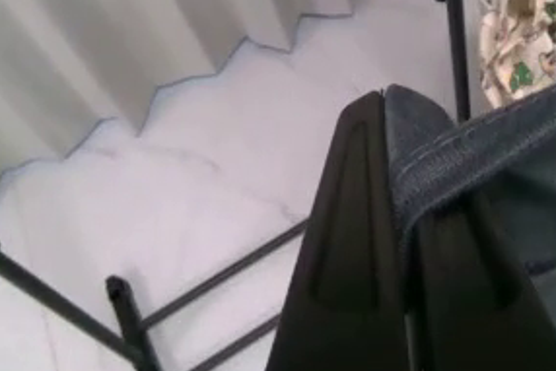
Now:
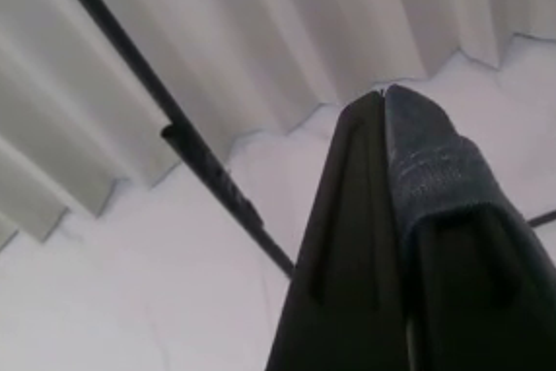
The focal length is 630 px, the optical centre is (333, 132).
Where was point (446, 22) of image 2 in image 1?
[225, 8]
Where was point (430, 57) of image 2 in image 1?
[216, 50]
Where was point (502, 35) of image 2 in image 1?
[288, 17]
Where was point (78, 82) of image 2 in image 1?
out of view
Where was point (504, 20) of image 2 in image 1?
out of view
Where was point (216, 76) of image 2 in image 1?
out of view
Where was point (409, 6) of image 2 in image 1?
out of view
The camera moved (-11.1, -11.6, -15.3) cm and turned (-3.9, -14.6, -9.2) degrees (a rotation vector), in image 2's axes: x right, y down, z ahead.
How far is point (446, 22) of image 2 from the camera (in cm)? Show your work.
In image 1: (225, 8)
Lens distortion: small
Corrected for the turn = (225, 8) rotated by (3.9, 14.6, 9.2) degrees = (411, -39)
Parallax in y = -39 - 22 = -61 px
Pixels from centre = -39 - 132 = -171 px
Depth = (focal length · move down - pixels from centre · move ahead) / parallax = (630 · (-11.6) - (-171) · (-15.3)) / (-61) = (-7308 - 2616.3) / (-61) = -9924.3 / (-61) = 162.7 cm
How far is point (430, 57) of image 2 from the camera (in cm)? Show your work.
In image 1: (216, 50)
Lens distortion: small
Corrected for the turn = (216, 50) rotated by (3.9, 14.6, 9.2) degrees = (395, 2)
Parallax in y = 2 - 57 = -55 px
Pixels from centre = 2 - 132 = -130 px
Depth = (focal length · move down - pixels from centre · move ahead) / parallax = (630 · (-11.6) - (-130) · (-15.3)) / (-55) = (-7308 - 1989) / (-55) = -9297 / (-55) = 169.0 cm
